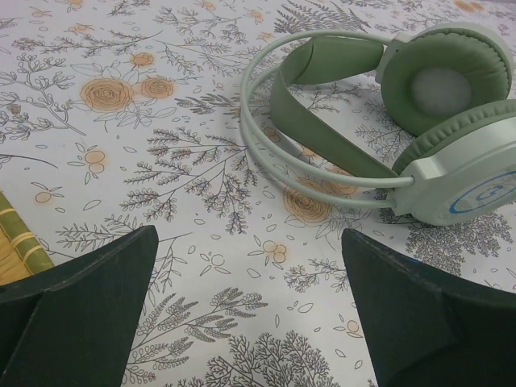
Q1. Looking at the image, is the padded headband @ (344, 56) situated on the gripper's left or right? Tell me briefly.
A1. Right for the padded headband @ (344, 56).

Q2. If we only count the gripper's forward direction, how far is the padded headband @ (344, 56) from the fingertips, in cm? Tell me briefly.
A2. About 20.8 cm.

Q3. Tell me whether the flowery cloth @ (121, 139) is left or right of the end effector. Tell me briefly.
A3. Looks like left.

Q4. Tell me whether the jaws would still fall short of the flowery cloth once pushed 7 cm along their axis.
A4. Yes.

